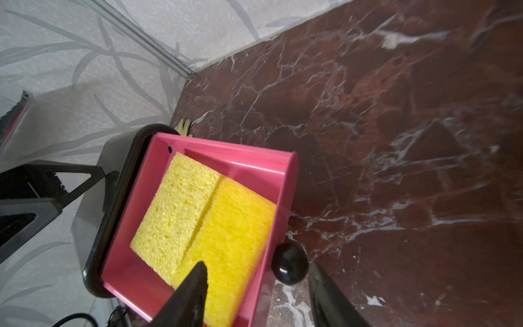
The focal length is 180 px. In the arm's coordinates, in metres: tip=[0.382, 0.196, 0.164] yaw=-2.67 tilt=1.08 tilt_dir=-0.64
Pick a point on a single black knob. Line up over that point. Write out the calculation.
Single black knob: at (288, 263)
Spot straight below the gripper: (346, 265)
Gap right in the image: about -0.012 m
Gap up in the image: about 0.003 m
Image right, in the arm's axes = (cos(yaw), sin(yaw)) = (cos(-2.67), sin(-2.67)) = (-0.891, -0.454)
Image up, in the arm's axes = (-sin(yaw), cos(yaw)) = (0.454, -0.891)
Move = gap right * image right + gap up * image up = -0.012 * (-0.891, -0.454) + 0.003 * (0.454, -0.891) = (0.012, 0.003) m
Target = tip + move = (0.382, 0.196) + (0.012, 0.003) = (0.394, 0.199) m
Length of the move = sqrt(0.012^2 + 0.003^2) = 0.012 m
Lined up to begin with (within 0.02 m)? 0.012 < 0.02, so yes
